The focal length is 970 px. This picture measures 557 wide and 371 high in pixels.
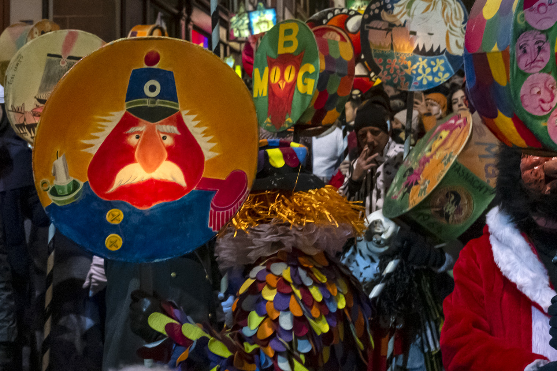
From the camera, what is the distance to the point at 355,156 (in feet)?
24.3

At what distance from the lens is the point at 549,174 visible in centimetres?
350

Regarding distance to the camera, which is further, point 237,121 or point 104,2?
point 104,2

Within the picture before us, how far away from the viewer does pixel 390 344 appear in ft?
20.4

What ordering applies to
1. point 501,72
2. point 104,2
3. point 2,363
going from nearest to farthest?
point 501,72 → point 2,363 → point 104,2

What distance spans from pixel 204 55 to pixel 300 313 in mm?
841

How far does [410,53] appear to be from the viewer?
8.06 meters

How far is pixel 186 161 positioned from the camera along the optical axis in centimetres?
307

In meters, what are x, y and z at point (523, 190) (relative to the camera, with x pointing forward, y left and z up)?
(3.51, -0.84, -0.01)

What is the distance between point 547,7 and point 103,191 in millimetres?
1435

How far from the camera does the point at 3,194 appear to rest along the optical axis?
5.22m

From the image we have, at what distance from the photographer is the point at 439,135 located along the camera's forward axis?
444 centimetres

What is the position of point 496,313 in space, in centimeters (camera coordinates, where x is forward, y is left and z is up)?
(349, -74, -43)

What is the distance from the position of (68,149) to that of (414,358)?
3783mm

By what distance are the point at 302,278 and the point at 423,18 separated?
556 centimetres

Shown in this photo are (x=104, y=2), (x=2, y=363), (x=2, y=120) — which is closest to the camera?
(x=2, y=363)

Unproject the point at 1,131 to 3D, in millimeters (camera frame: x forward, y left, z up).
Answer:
(5691, 1653, 317)

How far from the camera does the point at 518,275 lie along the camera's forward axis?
338cm

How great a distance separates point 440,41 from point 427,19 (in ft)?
0.76

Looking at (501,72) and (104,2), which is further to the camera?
(104,2)

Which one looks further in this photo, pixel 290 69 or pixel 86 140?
pixel 290 69

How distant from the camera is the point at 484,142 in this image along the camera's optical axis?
423 cm

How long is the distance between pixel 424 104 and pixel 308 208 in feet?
17.9
